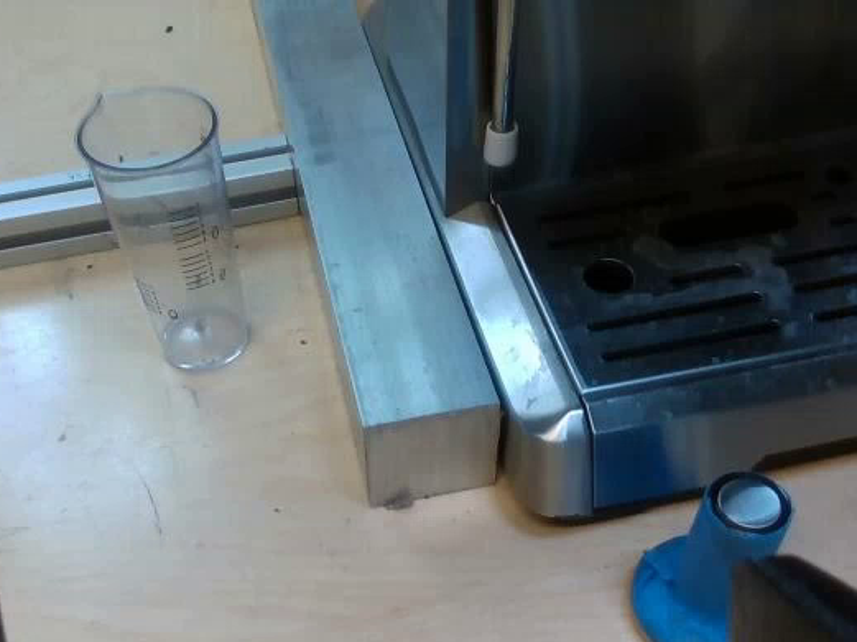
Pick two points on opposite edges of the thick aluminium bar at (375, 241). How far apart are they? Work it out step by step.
Physical size ≈ 5.1 cm
Edge pixels: (318, 255), (435, 228)
Apparent size = √((435 - 318)² + (255 - 228)²) = 120 px
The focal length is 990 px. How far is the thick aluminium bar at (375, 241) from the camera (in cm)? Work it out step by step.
Distance = focal length · physical size / apparent size = 990 · 5.1 / 120 = 42.1 cm
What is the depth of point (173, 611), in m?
0.374
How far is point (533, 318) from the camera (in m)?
0.378
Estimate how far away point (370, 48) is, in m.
0.517
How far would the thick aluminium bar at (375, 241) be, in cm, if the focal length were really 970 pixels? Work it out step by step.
Distance = focal length · physical size / apparent size = 970 · 5.1 / 120 = 41.2 cm
